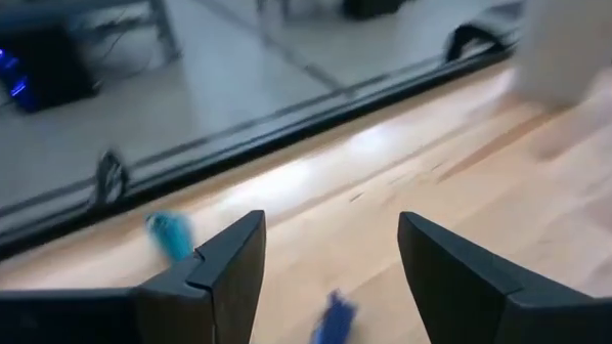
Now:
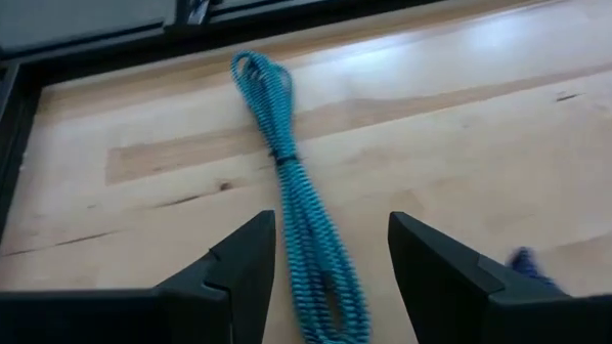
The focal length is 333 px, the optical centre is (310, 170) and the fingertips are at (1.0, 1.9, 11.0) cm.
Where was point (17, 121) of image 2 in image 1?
out of view
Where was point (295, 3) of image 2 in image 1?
[192, 168]
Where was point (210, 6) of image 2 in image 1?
[124, 184]
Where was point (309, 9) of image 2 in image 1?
[206, 168]
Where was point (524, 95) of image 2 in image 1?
[333, 201]
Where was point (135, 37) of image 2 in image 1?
[67, 215]
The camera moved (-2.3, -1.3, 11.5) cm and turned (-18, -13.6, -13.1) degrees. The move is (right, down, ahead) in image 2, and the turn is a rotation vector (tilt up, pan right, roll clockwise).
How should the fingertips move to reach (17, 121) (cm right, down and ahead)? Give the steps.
Match in image 1: out of view, so can't triangulate
Estimated depth ≈ 20.3 cm
Right of the camera ≈ -18.1 cm
Down from the camera ≈ -3.0 cm
Offset = (right, down, depth) − fingertips = (-18.1, -3.0, 20.3) − (1.0, 1.9, 11.0) = (-19.1, -4.9, 9.3) cm
Would closing now pinch that exact spot? no
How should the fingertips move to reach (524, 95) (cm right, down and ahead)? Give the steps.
Match in image 1: (333, 201)
Lens distortion: small
Without the rotation = (333, 201) rotated by (18, 13.6, 13.1) degrees = (421, 109)
Parallax in x = 421 − 524 = -103 px
Pixels from centre = 421 − 310 = 111 px
Depth = (focal length × move right − pixels from centre × move ahead) ÷ parallax = (333 × (-2.3) − 111 × 11.5) ÷ (-103) = (-765.9 − 1276.5) ÷ (-103) = -2042.4 ÷ (-103) = 19.8 cm
Right of the camera ≈ 12.9 cm
Down from the camera ≈ -4.5 cm
Offset = (right, down, depth) − fingertips = (12.9, -4.5, 19.8) − (1.0, 1.9, 11.0) = (11.9, -6.4, 8.8) cm
Would closing now pinch that exact spot? no
